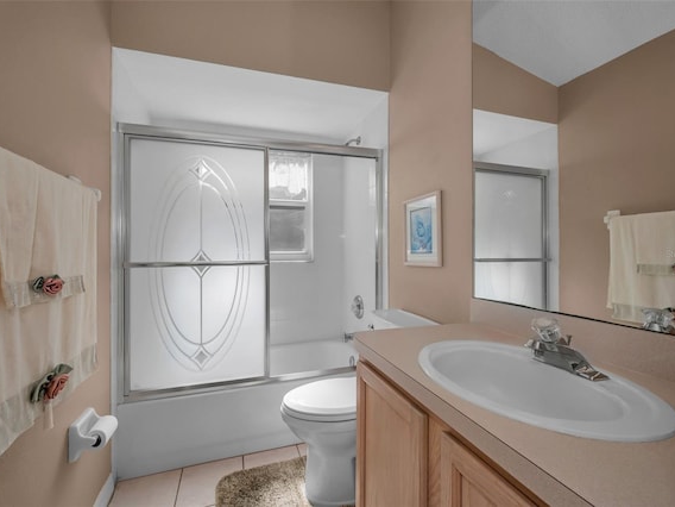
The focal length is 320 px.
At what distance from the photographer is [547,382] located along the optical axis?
0.83 metres

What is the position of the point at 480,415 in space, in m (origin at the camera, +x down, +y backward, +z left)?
(0.28, -0.57, -0.25)

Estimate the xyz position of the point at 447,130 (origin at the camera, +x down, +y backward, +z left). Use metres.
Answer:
(-0.58, -1.54, -0.51)

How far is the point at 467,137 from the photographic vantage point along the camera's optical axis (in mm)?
1398

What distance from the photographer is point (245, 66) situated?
1.81m

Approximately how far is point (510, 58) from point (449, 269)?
862 millimetres

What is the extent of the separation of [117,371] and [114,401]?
15 centimetres

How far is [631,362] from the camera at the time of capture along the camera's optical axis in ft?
2.64

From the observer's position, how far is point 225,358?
1.97 m

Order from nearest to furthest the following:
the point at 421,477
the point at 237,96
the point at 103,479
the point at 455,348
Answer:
1. the point at 421,477
2. the point at 455,348
3. the point at 103,479
4. the point at 237,96

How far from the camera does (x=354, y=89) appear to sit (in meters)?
2.08

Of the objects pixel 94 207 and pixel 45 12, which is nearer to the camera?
pixel 45 12

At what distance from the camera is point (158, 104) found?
2153mm

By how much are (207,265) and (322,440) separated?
1.15 meters

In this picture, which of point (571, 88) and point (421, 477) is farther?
point (571, 88)

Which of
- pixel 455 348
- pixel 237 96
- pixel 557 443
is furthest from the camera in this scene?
pixel 237 96

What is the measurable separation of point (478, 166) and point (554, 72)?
394mm

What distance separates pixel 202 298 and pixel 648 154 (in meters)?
1.99

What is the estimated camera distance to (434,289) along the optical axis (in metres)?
1.66

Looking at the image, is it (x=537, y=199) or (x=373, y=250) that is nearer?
(x=537, y=199)

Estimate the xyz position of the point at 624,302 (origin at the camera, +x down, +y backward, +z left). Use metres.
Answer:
(0.12, -0.84, -0.72)

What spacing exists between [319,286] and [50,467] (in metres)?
2.08

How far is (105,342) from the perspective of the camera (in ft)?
5.19
